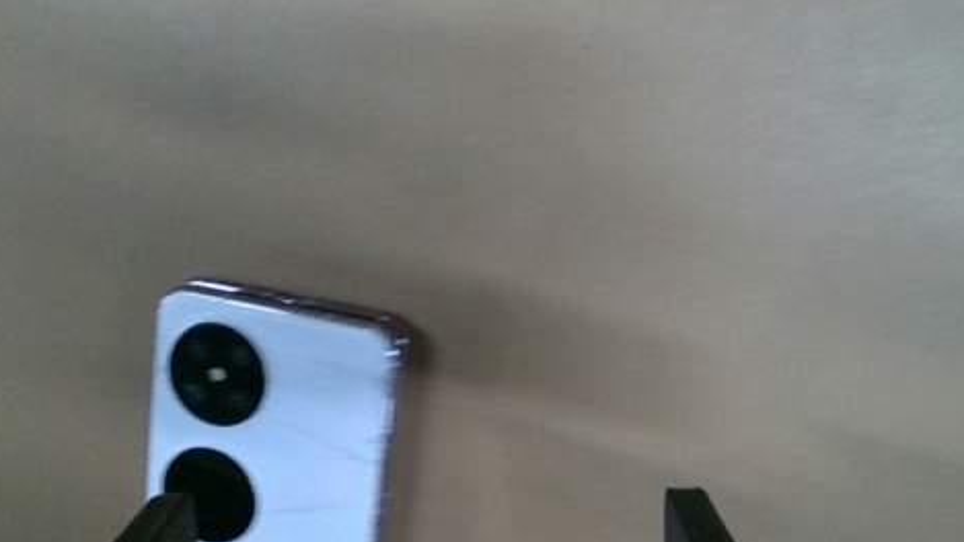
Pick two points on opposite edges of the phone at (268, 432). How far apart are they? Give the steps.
Actual size ≈ 7.4 cm
Edge pixels: (151, 416), (389, 450)
Apparent size = √((389 − 151)² + (450 − 416)²) = 240 px
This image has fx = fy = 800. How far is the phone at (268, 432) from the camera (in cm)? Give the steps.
Distance from the camera = focal length × actual size ÷ apparent size = 800 × 7.4 ÷ 240 = 24.7 cm
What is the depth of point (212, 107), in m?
0.243
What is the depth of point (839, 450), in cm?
22.4
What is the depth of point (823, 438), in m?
0.224
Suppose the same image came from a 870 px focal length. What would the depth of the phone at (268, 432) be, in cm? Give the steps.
Distance from the camera = focal length × actual size ÷ apparent size = 870 × 7.4 ÷ 240 = 26.8 cm
